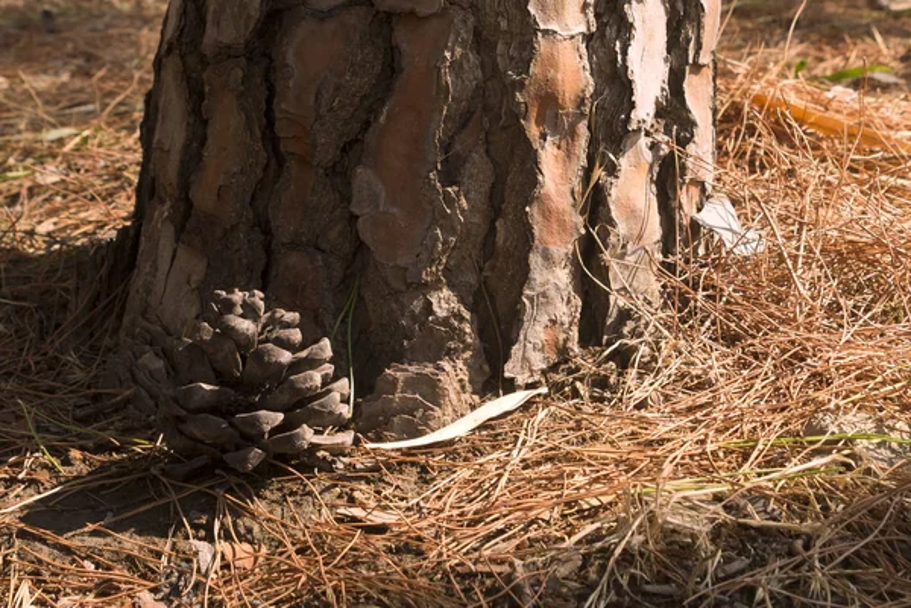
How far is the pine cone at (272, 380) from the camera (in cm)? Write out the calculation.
Endpoints: (169, 395), (351, 395)
Physical size: about 9.7 cm
Apparent size = 351 - 169 = 182 px
Focal length: about 3190 px
Distance from the camera = focal length * physical size / apparent size = 3190 * 9.7 / 182 = 170.0 cm
